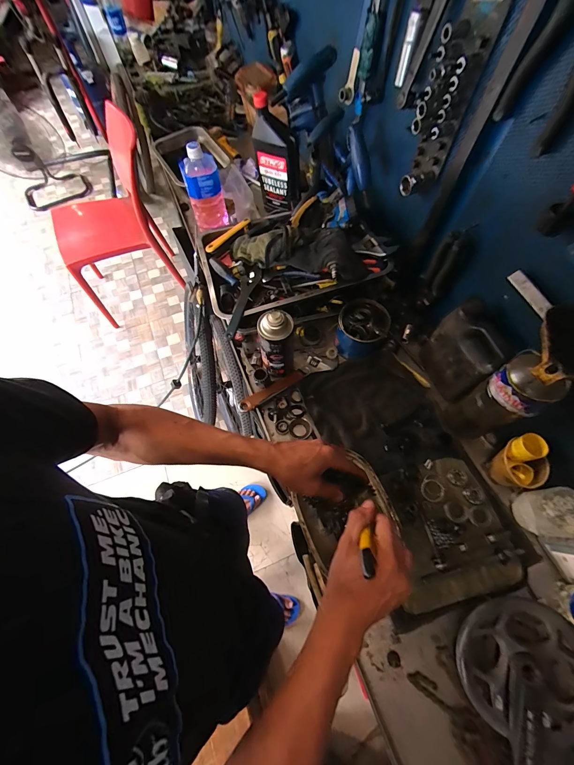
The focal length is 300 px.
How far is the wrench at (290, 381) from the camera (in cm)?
63.5
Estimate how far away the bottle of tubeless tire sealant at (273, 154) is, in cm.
77.0
